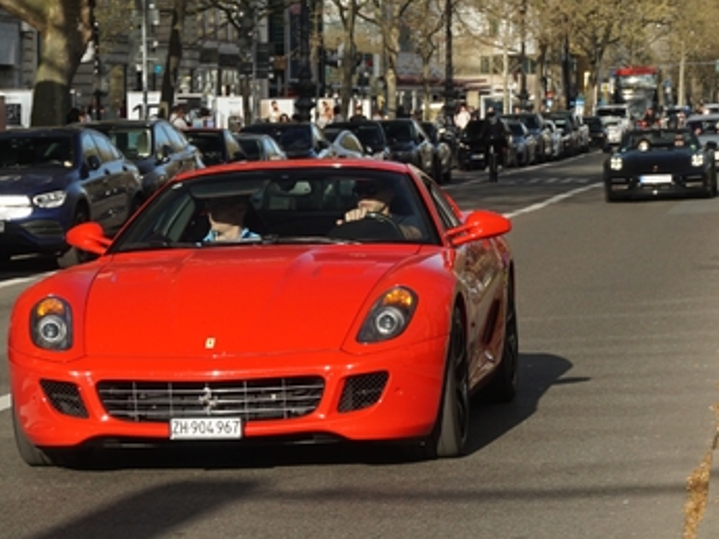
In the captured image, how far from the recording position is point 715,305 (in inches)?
775

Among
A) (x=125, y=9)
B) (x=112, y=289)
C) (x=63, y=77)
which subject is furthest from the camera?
(x=125, y=9)

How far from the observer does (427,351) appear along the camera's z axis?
10.2m

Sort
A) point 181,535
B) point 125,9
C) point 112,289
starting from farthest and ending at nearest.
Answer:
point 125,9, point 112,289, point 181,535

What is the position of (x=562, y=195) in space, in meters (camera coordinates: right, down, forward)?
(4.01, -1.46, 48.31)

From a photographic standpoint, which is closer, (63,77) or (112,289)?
(112,289)

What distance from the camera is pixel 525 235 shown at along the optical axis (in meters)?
32.2

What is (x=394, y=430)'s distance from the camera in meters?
10.1

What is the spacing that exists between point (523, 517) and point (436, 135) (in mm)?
51585

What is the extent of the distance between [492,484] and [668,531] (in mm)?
1307

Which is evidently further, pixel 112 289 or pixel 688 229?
pixel 688 229

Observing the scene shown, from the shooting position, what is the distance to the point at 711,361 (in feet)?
49.8

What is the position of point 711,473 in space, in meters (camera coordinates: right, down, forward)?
(1.39, 0.81, 9.68)

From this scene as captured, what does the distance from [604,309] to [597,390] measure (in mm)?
5817

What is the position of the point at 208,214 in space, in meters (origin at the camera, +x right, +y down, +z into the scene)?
(-0.73, -0.26, 11.68)

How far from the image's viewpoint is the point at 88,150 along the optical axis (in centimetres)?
2986

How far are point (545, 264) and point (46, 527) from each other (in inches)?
667

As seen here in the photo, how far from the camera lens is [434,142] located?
59073 millimetres

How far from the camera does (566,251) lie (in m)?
28.2

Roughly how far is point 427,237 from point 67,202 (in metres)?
17.3

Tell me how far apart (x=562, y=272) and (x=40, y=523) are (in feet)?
50.9

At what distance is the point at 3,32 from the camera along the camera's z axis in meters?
75.9

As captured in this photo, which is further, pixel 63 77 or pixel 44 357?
pixel 63 77
